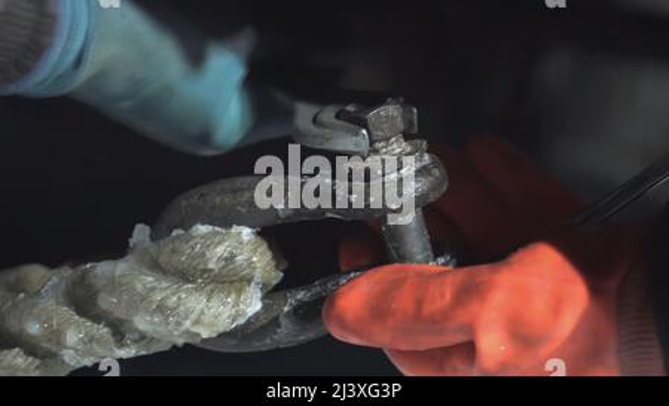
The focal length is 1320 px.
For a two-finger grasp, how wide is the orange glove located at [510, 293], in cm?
Something like 10.1 centimetres.
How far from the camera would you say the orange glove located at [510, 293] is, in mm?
Roughly 573 millimetres from the viewpoint.
